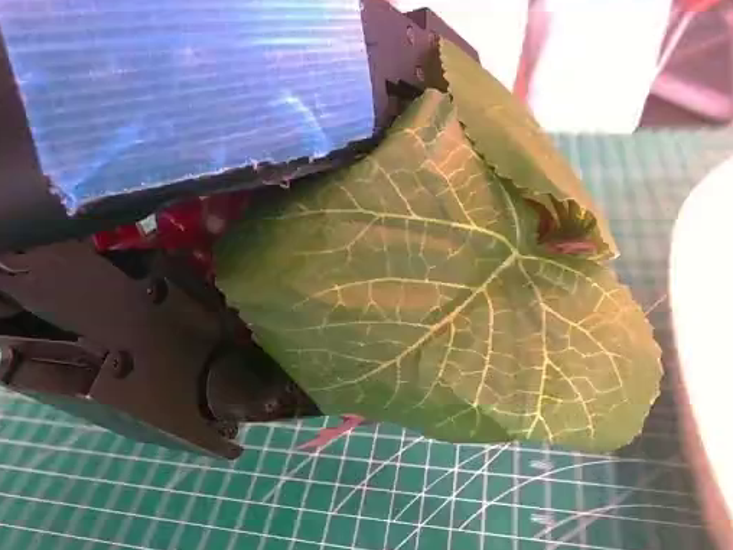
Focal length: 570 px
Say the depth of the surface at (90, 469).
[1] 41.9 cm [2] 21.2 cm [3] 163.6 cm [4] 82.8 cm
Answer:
[2]
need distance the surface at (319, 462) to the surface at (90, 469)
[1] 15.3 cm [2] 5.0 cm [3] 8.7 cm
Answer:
[3]
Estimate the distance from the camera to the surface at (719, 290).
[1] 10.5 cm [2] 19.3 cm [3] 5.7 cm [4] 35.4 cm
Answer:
[2]
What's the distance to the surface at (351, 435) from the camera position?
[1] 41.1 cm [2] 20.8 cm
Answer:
[2]
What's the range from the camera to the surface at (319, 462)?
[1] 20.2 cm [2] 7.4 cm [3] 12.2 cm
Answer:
[1]
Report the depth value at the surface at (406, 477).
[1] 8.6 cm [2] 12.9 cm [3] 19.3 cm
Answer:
[3]
